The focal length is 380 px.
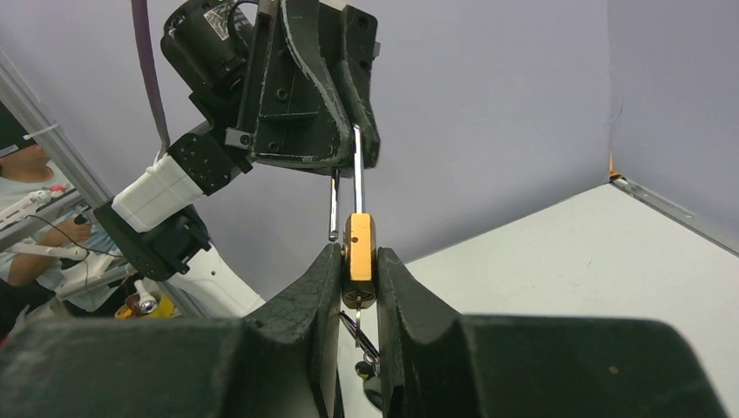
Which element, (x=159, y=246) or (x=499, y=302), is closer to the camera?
(x=159, y=246)

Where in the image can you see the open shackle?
(355, 183)

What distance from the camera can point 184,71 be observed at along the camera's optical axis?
29.6 cm

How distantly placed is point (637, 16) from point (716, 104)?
0.207 metres

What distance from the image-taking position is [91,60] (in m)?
0.604

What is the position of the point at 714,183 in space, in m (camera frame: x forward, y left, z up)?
(0.665, -0.618, 0.045)

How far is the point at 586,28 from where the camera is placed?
73.8 centimetres

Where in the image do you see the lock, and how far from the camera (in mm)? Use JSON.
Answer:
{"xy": [357, 239], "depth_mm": 133}

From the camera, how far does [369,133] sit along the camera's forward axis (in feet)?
0.546

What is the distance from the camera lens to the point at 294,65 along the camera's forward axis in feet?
0.693

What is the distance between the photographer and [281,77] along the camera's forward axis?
210 millimetres

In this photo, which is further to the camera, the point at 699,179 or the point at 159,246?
the point at 699,179

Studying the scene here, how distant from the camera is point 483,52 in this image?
72.4cm

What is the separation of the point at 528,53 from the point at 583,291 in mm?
463

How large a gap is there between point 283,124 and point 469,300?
61.8 centimetres

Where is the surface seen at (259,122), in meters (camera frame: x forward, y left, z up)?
(0.207, 0.059, 0.047)

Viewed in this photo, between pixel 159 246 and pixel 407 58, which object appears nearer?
pixel 159 246

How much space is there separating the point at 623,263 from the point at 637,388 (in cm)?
79.6

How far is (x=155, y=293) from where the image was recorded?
3.235ft
